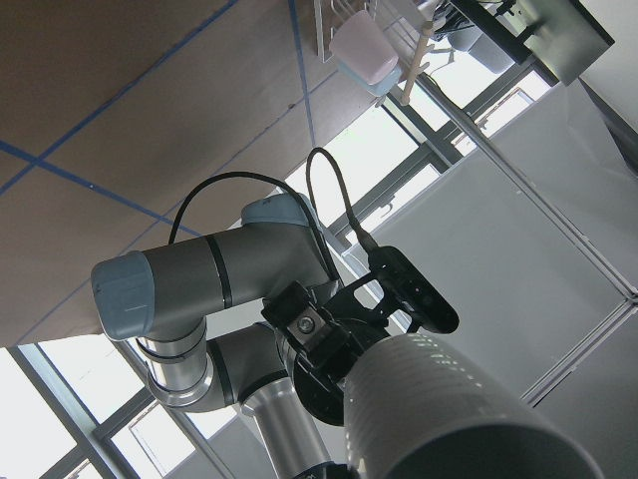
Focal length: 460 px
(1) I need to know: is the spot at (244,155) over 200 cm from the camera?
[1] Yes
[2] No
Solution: [2]
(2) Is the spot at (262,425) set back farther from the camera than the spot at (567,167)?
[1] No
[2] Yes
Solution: [1]
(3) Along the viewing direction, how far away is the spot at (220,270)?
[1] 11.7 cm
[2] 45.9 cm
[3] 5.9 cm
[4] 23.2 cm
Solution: [2]
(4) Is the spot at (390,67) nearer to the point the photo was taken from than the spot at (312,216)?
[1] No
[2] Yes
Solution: [1]
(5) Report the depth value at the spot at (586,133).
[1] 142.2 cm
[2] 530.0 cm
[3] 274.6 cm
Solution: [3]
